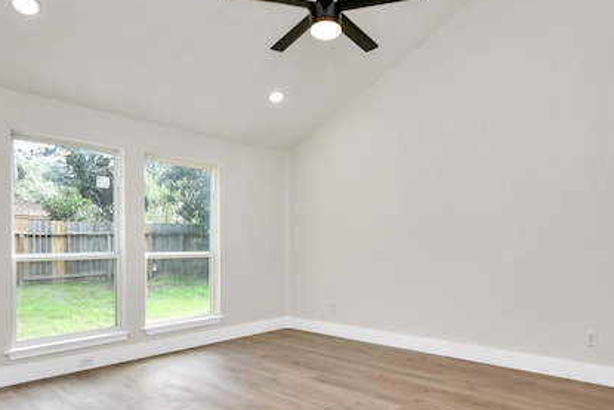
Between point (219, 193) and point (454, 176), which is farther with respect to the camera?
point (219, 193)

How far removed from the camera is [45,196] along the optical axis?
423 cm

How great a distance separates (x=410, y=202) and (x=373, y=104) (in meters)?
1.30

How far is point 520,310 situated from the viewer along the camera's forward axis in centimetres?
378

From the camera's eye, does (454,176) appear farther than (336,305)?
No

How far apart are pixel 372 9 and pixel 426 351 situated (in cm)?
351

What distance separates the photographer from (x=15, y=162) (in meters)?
4.08

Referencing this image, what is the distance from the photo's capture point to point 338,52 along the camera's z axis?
4.59 meters

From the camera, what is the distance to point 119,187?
4.66m

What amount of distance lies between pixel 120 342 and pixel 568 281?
436cm

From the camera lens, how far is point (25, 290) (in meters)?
4.04

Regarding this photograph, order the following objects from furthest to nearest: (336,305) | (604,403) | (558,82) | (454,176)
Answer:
(336,305), (454,176), (558,82), (604,403)

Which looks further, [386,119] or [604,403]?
[386,119]

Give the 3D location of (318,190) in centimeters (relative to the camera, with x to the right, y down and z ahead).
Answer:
(18, -18, 576)

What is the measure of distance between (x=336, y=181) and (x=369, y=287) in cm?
143

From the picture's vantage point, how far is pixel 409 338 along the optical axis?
4621 mm

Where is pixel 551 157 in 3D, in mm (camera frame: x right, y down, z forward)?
(2219, -425, 3710)

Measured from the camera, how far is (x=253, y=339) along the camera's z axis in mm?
5346

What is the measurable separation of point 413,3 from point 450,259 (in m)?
2.55

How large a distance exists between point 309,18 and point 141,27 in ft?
5.03

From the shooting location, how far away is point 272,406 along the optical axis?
3122 mm

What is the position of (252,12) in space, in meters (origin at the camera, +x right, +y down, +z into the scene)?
(-0.44, -1.61, 3.80)

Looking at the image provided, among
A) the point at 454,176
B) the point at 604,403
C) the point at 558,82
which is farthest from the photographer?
the point at 454,176
